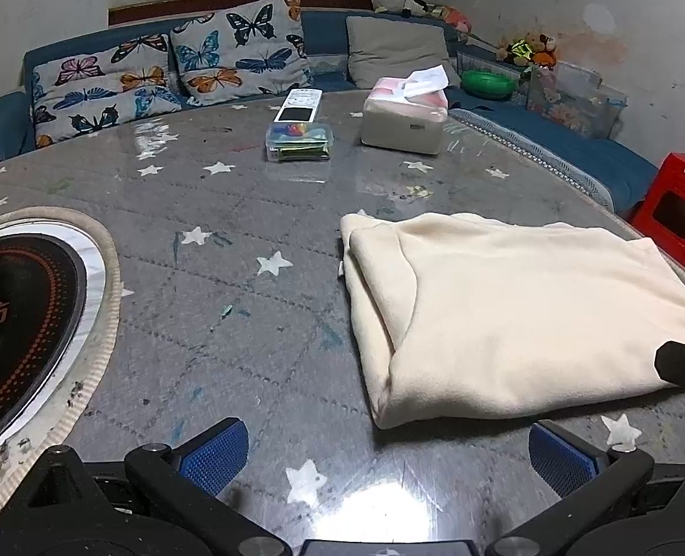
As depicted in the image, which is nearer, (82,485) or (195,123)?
(82,485)

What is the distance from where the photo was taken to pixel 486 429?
0.191m

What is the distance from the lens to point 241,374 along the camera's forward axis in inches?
8.30

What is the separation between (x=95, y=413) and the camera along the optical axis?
0.600 feet

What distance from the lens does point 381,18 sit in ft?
6.717

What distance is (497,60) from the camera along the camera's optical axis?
6.942 feet

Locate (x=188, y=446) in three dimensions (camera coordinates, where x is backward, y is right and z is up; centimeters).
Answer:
(-10.9, -4.4, -4.6)

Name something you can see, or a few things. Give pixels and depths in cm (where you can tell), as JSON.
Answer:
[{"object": "cream garment", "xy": [511, 315], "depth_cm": 21.8}, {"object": "clear case", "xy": [300, 141]}, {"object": "grey star-patterned table", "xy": [246, 315], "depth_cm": 24.4}, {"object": "tissue box", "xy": [405, 118], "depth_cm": 43.5}]

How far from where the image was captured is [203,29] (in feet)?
5.366

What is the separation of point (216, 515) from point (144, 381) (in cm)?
15.4

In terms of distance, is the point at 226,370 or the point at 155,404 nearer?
the point at 155,404

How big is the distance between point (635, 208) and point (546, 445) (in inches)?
70.61

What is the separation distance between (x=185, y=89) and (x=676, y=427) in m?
1.978

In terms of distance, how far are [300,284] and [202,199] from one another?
142 mm

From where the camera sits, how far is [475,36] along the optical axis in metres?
2.352

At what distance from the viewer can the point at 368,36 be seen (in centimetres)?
202.9

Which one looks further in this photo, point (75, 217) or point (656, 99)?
point (656, 99)

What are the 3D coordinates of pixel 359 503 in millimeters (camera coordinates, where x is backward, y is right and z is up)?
(-161, 5, -91)
